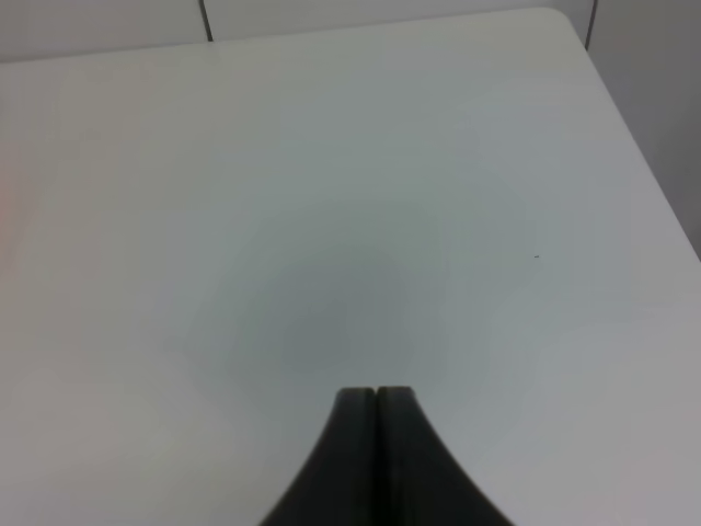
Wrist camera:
Query: whats closer to the camera the surface at x=471, y=281 or the surface at x=44, y=156
Result: The surface at x=471, y=281.
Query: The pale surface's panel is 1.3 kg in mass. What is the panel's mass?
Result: The panel's mass is 1.3 kg.
Query: Need depth of the white table at x=329, y=198 from the camera. In cm, please.
Result: Looks like 52.0 cm.
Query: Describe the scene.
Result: A plain, pale surface with a rounded far corner fills most of the view, with a grey area beyond its edges. Dark gripper fingers, close together, show at the bottom centre. The surface is empty apart from a tiny dark speck on the right side.
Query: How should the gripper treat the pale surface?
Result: Approach it slowly and avoid pressing or scraping the fingertips against it.
